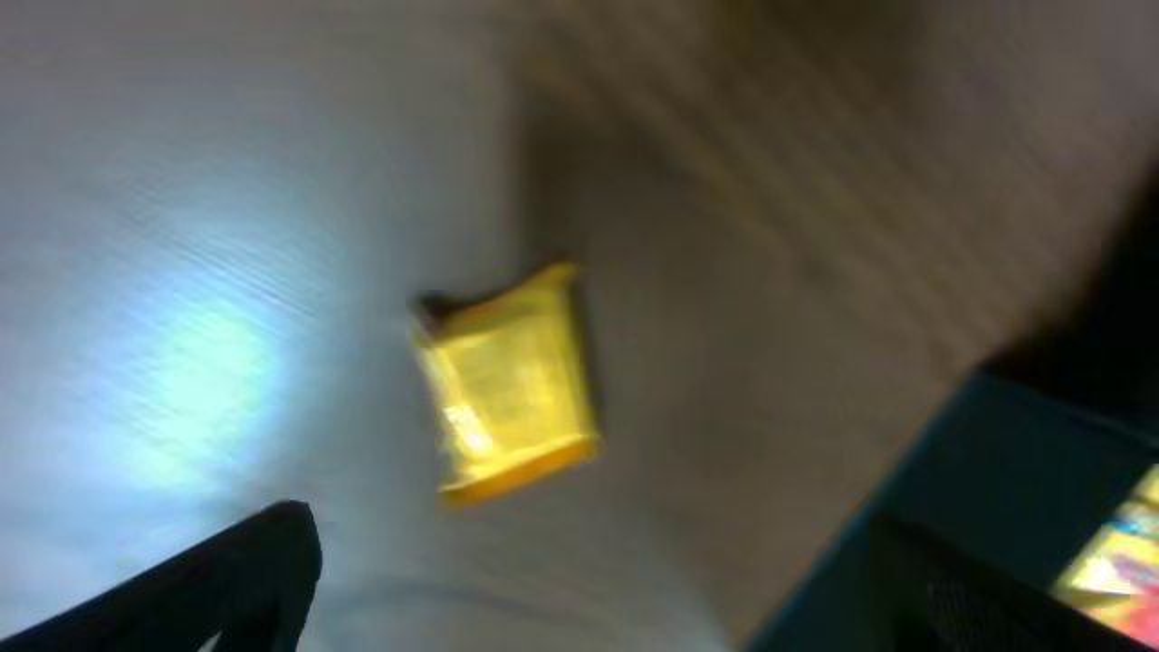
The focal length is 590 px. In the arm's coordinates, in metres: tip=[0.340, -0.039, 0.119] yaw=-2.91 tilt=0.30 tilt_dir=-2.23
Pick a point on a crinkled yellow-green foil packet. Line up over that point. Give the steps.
Crinkled yellow-green foil packet: at (500, 346)
Going straight down, the gripper lands at: (506, 348)
Gap right in the picture ≈ -0.002 m
Gap up in the picture ≈ 0.000 m
Picture right, in the arm's axes = (cos(yaw), sin(yaw)) = (cos(-2.91), sin(-2.91)) = (-0.973, -0.230)
Picture up, in the arm's axes = (-sin(yaw), cos(yaw)) = (0.230, -0.973)
Move = gap right × picture right + gap up × picture up = -0.002 × (-0.973, -0.230) + 0.000 × (0.230, -0.973) = (0.002, 0.000) m
New position = tip + move = (0.340, -0.039) + (0.002, 0.000) = (0.342, -0.039) m
Distance to move = √(0.002² + 0.000²) = 0.002 m
Lined up before the move (within 0.02 m)? 0.002 < 0.02, so yes
